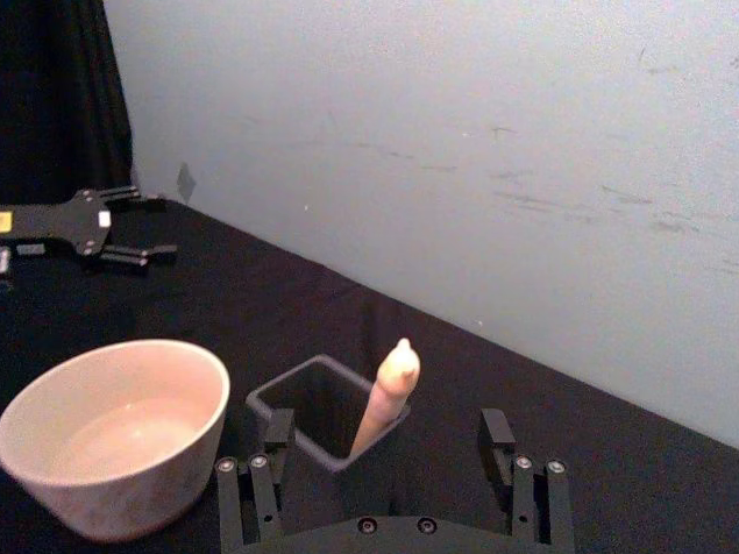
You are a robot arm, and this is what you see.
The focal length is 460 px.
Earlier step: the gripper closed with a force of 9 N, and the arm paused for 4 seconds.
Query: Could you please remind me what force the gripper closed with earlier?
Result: 9 N.
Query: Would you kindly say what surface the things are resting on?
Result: A black cloth-like surface.
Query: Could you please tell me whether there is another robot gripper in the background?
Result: Yes, on the left.
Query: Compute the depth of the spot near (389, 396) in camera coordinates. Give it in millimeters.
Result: approx. 197 mm
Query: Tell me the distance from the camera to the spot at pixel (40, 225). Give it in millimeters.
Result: approx. 373 mm
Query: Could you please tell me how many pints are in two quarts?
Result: Four pints.
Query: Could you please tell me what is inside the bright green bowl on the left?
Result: The bowl on the left is actually a pale pinkish-cream colour, and it looks empty.
